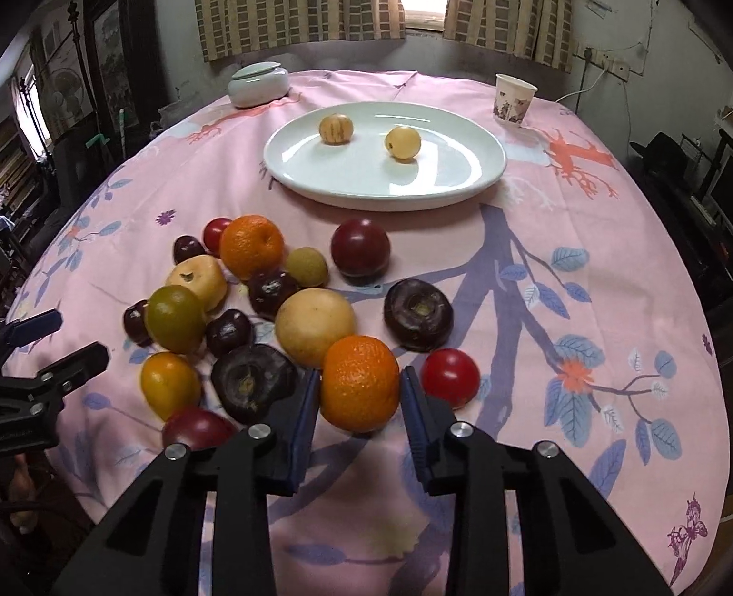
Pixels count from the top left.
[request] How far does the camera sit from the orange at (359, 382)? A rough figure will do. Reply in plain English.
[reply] 4 in or so.
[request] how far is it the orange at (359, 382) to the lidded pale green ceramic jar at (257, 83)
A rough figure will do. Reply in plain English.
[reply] Looks like 24 in.
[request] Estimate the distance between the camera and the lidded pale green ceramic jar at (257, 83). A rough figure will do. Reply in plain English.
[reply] Somewhere near 18 in.
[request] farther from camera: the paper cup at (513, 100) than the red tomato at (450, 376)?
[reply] yes
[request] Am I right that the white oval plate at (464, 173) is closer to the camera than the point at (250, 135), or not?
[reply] yes
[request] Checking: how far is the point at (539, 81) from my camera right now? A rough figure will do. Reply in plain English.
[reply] Approximately 30 in.
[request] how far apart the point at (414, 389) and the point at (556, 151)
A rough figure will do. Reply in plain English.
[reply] approx 17 in
